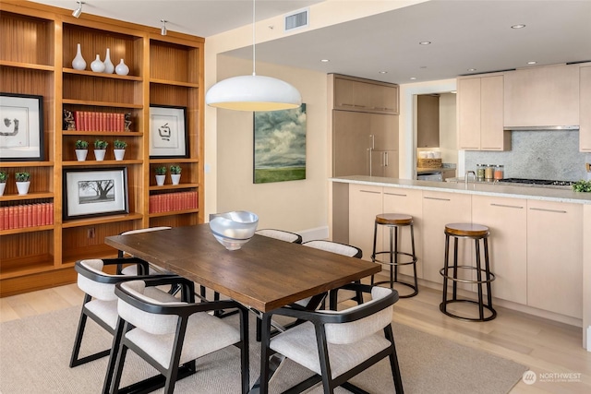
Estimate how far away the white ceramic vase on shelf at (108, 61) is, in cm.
448.0
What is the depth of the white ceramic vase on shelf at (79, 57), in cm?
427.3
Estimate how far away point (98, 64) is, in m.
4.359
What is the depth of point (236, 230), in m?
2.715
